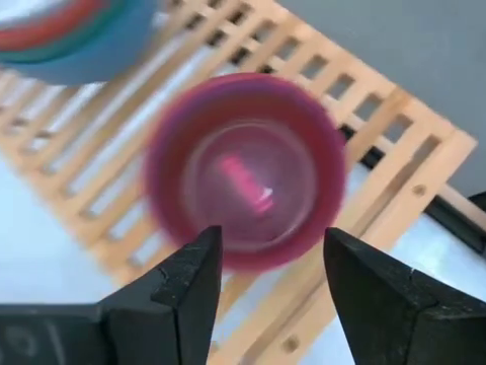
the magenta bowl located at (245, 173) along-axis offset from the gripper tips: 8.8 centimetres.
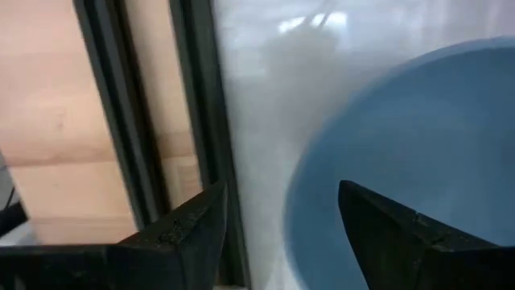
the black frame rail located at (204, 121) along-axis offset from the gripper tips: 7.3 centimetres.
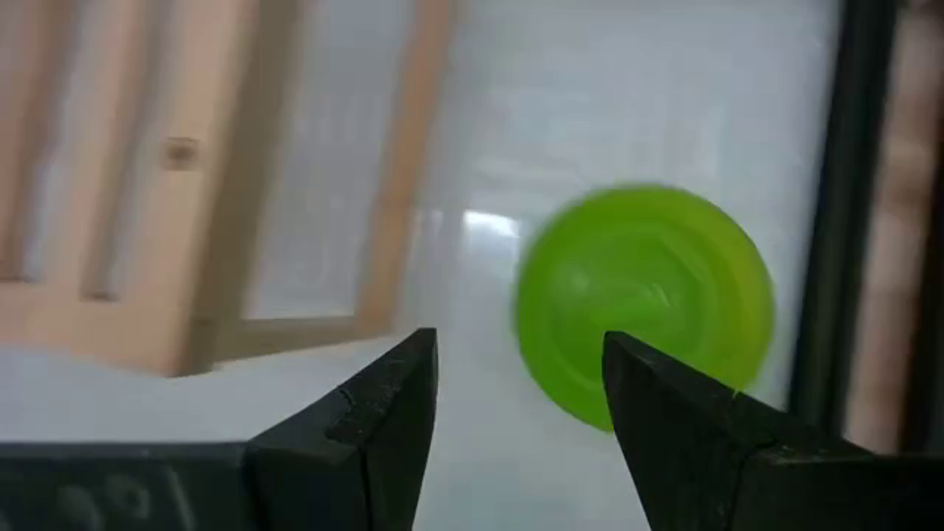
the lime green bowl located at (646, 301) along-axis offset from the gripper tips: 14.1 centimetres.
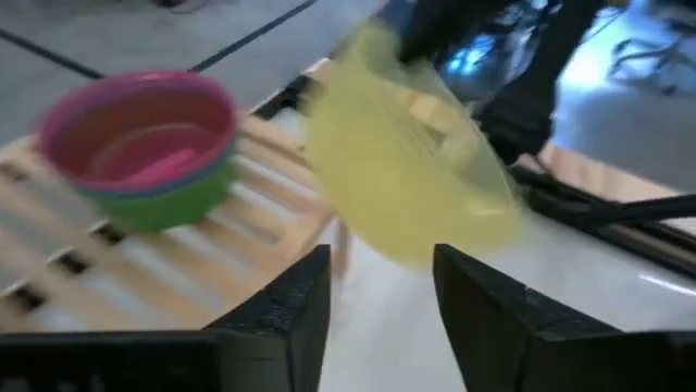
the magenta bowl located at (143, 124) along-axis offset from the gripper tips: 17.4 centimetres.
